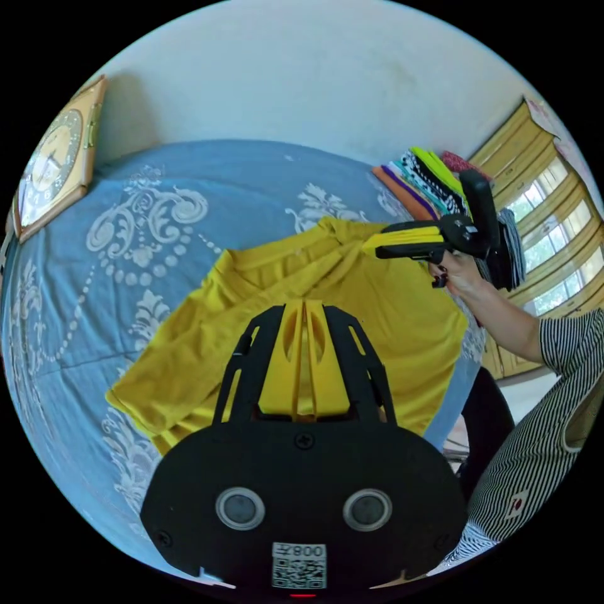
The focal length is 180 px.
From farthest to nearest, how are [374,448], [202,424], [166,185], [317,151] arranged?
1. [317,151]
2. [166,185]
3. [202,424]
4. [374,448]

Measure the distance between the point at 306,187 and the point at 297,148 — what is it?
1.319 ft

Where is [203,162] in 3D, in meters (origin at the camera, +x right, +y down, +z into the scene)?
(-0.367, -0.524, 0.447)

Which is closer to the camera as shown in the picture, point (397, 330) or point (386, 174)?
point (397, 330)

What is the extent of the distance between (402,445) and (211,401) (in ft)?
0.94

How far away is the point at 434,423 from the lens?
0.40 m

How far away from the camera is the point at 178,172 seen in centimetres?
39.6

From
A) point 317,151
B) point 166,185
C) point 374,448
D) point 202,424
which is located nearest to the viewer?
point 374,448

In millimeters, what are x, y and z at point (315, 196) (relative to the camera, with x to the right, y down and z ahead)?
(39, -396, 566)

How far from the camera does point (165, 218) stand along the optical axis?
340 mm

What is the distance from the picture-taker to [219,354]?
0.902ft

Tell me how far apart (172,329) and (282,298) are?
22.0 cm

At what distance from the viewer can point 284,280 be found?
0.38m

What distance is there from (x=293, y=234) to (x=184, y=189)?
37.2 cm

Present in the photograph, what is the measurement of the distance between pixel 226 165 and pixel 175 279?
47.9cm

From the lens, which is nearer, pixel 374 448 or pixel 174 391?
pixel 374 448

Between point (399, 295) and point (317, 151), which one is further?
point (317, 151)

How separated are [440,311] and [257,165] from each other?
0.91 metres

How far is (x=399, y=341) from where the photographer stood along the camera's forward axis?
0.45 metres

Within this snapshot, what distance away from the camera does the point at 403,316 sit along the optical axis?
486mm

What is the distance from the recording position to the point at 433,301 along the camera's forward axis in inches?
22.88

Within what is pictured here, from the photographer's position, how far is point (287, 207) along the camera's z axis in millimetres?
492

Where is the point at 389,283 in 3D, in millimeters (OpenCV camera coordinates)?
(264, -72, 512)
